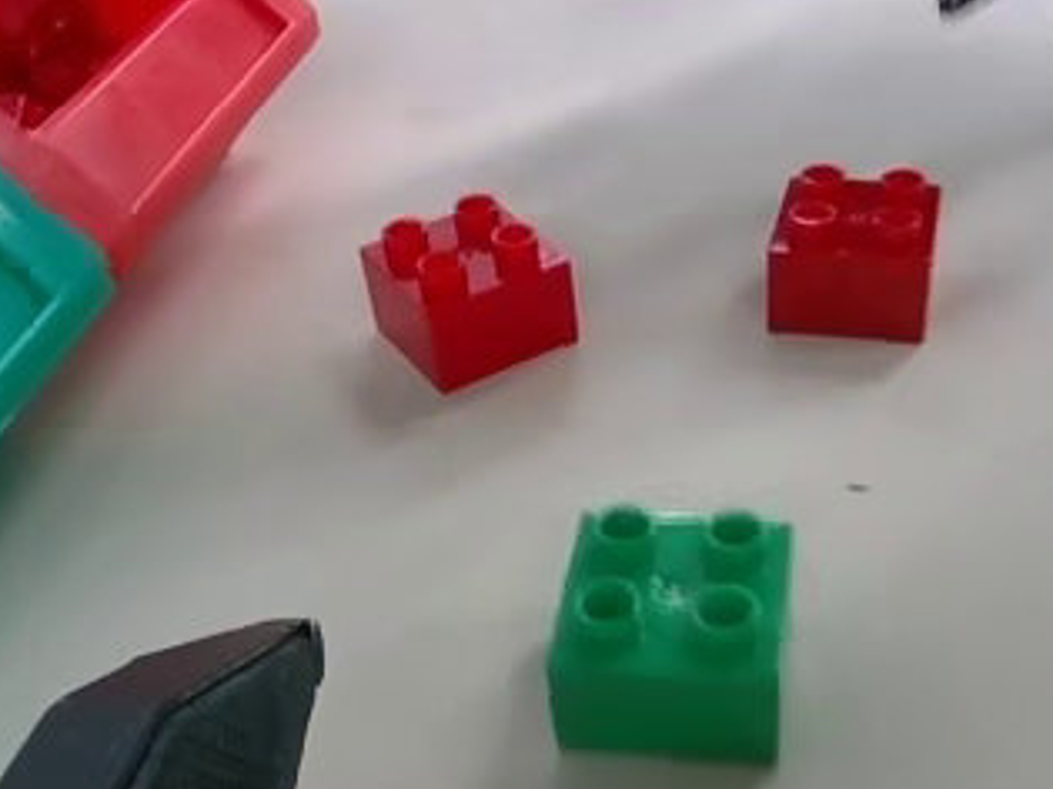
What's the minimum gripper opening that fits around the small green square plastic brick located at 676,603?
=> 1.3 inches
